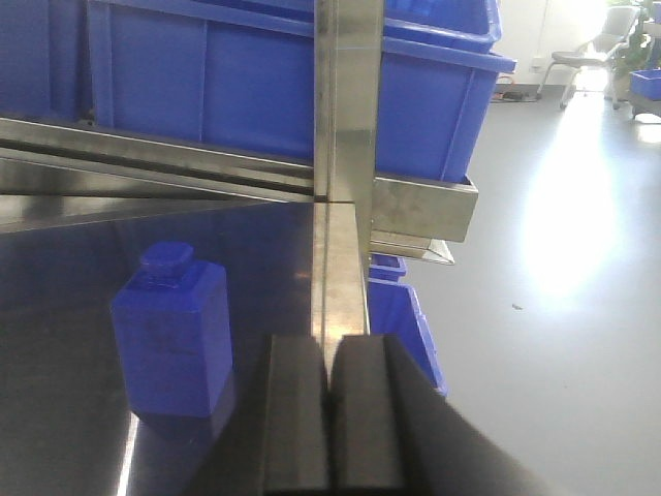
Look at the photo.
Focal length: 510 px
Give me the width of the similar blue block @ (170, 312), please. [mm]
58

The length of the similar blue block @ (170, 312) is what? [mm]
93

Which is nearer to the camera, would you say: the similar blue block @ (170, 312) or the small blue bin @ (44, 80)?
similar blue block

